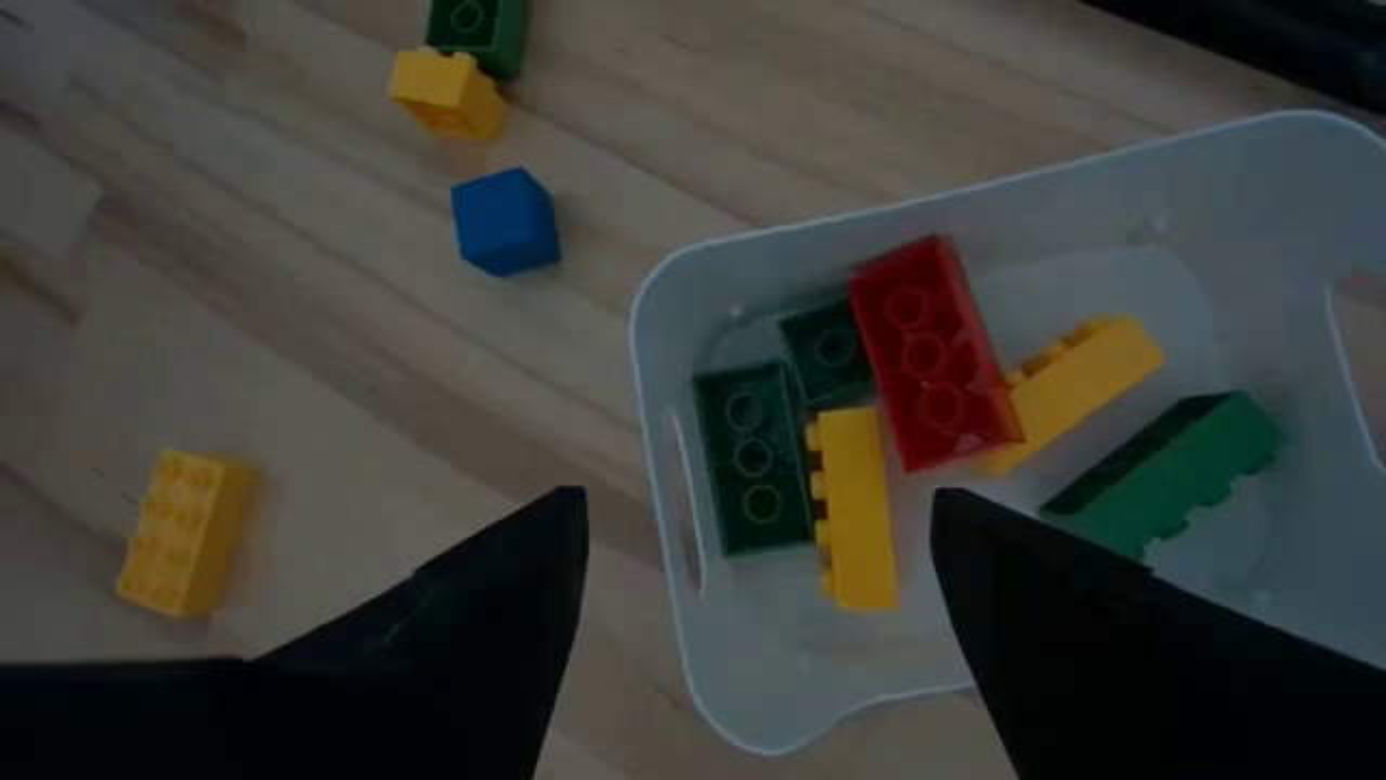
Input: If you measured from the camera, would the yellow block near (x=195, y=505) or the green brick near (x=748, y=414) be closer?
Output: the green brick
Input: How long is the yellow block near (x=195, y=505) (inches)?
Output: 2.6 inches
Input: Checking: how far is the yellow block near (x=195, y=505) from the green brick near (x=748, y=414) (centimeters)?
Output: 22.9 centimeters
